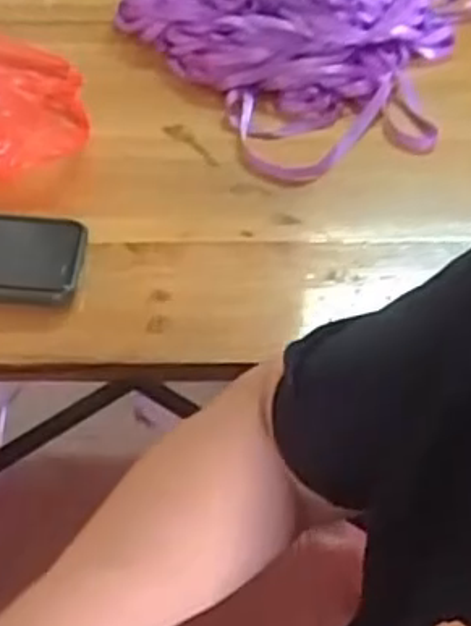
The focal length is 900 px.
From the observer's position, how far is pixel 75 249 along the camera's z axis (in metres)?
0.603

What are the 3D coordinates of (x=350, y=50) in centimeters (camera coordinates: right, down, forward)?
(9.5, -21.7, 74.7)

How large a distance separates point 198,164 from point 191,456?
296mm

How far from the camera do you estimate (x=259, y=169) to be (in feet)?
2.191

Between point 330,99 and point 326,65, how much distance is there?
0.029 m

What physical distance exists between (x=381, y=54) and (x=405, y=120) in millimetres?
89

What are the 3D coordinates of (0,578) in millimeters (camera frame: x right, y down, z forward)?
(-330, 372, 1256)

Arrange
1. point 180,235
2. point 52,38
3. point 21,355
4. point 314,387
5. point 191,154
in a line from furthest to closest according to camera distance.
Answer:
point 52,38 > point 191,154 > point 180,235 > point 21,355 > point 314,387

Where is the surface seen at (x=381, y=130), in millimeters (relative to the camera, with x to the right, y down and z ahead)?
(113, -142, 707)

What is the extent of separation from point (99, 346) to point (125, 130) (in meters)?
0.220

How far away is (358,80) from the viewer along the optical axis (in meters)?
0.726

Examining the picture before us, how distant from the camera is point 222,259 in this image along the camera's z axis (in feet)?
1.975

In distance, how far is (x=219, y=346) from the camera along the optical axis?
546 millimetres

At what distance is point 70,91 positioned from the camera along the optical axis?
71.4 centimetres

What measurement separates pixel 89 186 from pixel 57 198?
0.080 feet

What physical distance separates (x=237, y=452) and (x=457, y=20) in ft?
1.803

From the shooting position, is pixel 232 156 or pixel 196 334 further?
pixel 232 156

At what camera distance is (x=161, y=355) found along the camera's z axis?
1.780 feet

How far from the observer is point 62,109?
700mm

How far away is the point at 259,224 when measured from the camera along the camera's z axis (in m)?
0.626

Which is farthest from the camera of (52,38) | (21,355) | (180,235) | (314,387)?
(52,38)

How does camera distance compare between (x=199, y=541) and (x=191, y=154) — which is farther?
(x=191, y=154)
